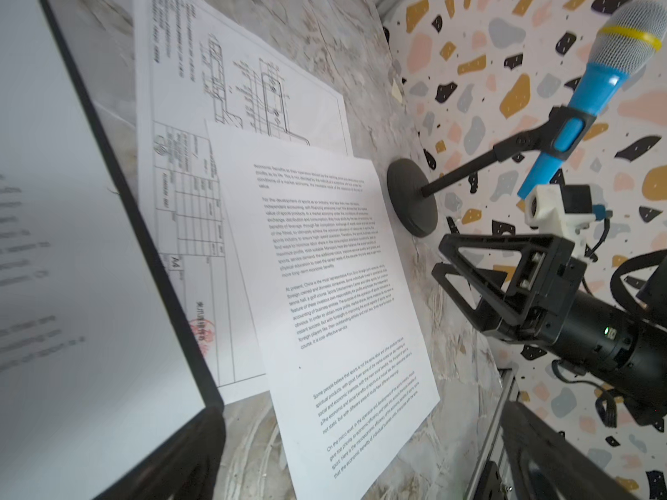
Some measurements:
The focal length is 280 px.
Moving sideways at a steady speed, the blue toy microphone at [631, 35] would exit the picture slowest by heading which way, left or right?
=> Left
Do you agree or disagree: the gripper isn't to the right of the blue toy microphone in the wrist camera image.
=> Agree
